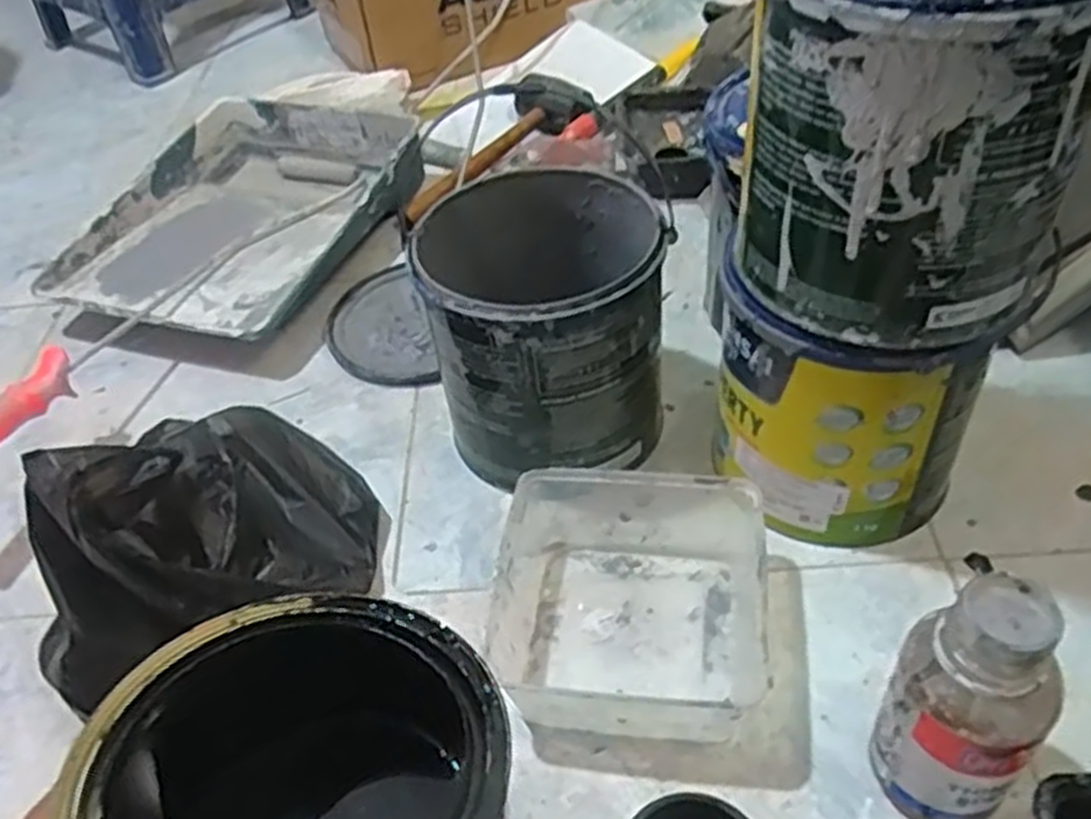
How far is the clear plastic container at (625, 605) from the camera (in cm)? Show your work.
Endpoints: (489, 605), (765, 605)
Physical size ≈ 18.1 cm
Apparent size = 765 - 489 = 276 px
Focal length ≈ 890 px
Depth = focal length · physical size / apparent size = 890 · 18.1 / 276 = 58.4 cm
